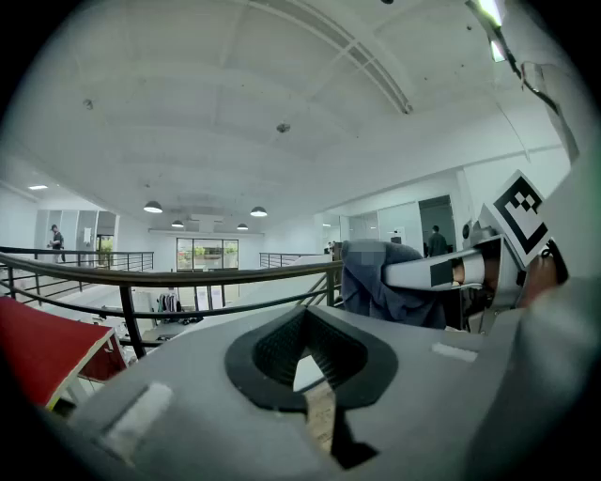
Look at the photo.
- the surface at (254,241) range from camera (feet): 27
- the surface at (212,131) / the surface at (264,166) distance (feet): 6
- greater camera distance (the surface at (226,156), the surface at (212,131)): surface at (226,156)
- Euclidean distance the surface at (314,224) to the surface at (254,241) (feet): 17
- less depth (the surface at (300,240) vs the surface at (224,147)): surface at (224,147)
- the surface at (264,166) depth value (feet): 12
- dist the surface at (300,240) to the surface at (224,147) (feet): 12
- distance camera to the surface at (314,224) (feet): 14
